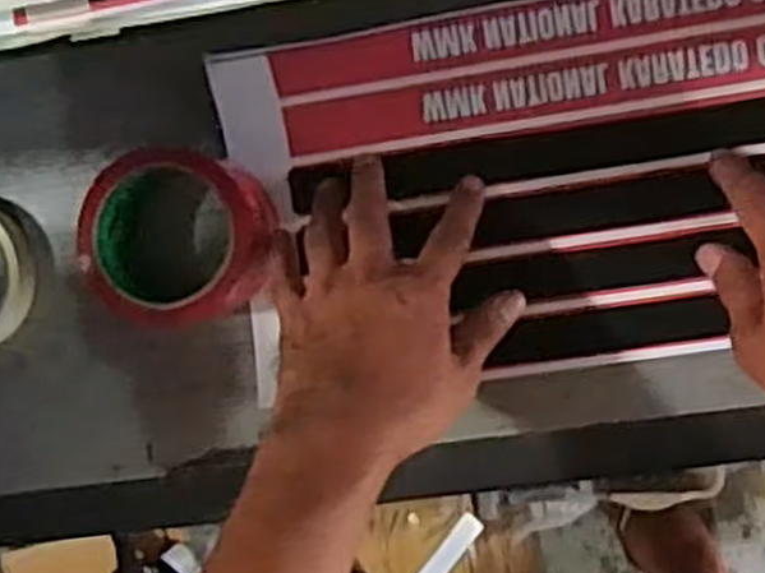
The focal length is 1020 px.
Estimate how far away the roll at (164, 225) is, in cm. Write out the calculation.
Edge pixels: (75, 235), (277, 235)
Actual size ≈ 11.5 cm
Size in the image = 277 − 75 = 202 px
Distance = focal length × actual size / size in the image = 1020 × 11.5 / 202 = 58.1 cm
